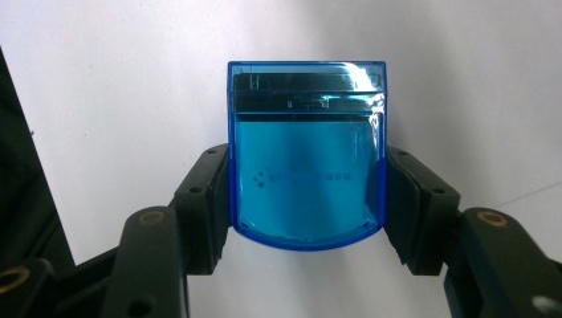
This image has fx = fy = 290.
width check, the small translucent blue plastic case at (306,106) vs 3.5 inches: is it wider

No

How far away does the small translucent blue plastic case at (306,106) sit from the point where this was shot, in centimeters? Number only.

8.7

